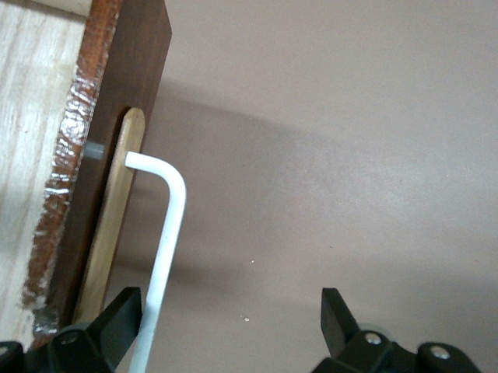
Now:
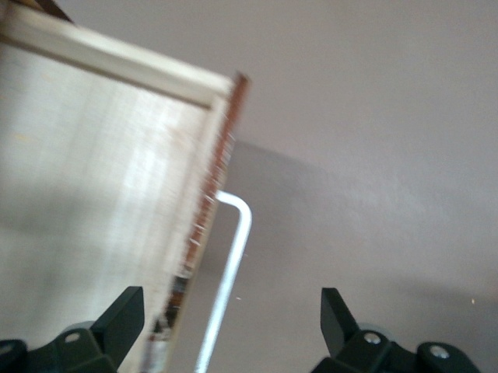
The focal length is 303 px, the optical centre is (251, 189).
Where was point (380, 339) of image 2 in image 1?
on the gripper
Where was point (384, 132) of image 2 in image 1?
[425, 83]
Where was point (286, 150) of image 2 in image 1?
[295, 116]
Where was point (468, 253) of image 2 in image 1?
out of view
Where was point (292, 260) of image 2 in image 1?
[314, 263]
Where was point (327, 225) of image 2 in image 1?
[357, 213]
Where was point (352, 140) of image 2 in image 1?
[382, 97]
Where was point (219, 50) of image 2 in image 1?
out of view
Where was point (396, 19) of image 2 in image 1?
out of view
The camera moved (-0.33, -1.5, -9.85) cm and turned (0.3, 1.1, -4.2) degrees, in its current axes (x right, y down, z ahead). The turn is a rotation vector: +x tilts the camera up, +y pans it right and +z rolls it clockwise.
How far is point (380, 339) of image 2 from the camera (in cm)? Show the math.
Same point in image 1: it moves with the camera, so can't triangulate
Estimated depth: about 10.2 cm
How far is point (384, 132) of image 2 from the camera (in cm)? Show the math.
Same point in image 1: (425, 83)
Lens distortion: small
Without the rotation = (425, 83) rotated by (-0.3, -1.1, 4.2) degrees = (424, 99)
Shift in x = 424 - 384 = 40 px
Pixels from centre = 424 - 251 = 173 px
Depth = (focal length * move right - pixels from centre * move ahead) / shift = (303 * (-0.33) - 173 * (-9.85)) / 40 = (-99.99 - (-1704.05)) / 40 = 1604.06 / 40 = 40.1 cm
